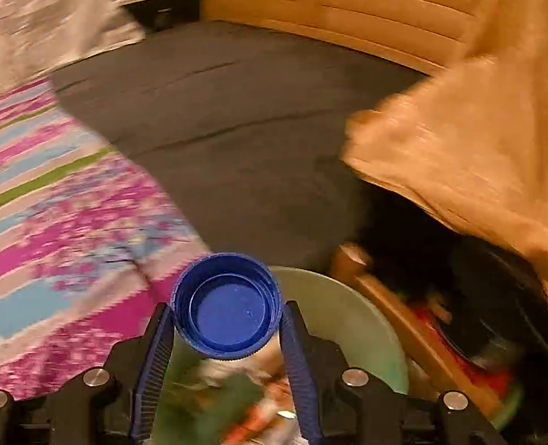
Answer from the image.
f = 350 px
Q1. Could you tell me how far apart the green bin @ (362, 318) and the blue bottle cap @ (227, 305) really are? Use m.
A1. 0.262 meters.

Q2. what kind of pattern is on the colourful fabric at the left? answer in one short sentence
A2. it has stripes in pink, blue and white with a flowery-looking print.

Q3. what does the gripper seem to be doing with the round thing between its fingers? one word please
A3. holding

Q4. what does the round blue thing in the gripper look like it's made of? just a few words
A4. shiny plastic

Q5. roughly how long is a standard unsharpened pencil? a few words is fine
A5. about 19 cm

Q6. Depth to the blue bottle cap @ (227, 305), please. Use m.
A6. 0.134 meters.

